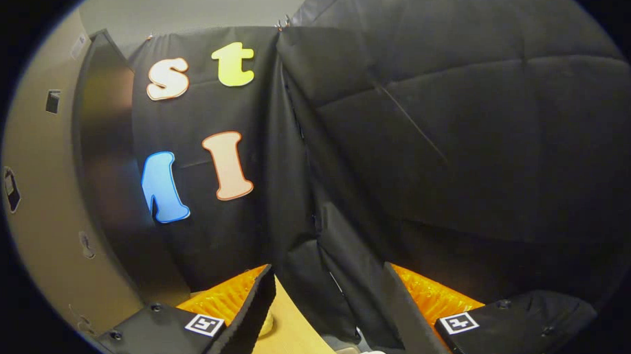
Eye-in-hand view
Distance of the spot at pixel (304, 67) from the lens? ~0.769 m
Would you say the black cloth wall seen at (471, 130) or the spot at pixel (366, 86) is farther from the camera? The spot at pixel (366, 86)
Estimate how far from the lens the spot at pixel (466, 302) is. ~0.073 m
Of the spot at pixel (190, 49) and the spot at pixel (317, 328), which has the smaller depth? The spot at pixel (190, 49)
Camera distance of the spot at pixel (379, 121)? ~0.511 m
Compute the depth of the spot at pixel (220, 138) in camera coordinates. ~0.871 m
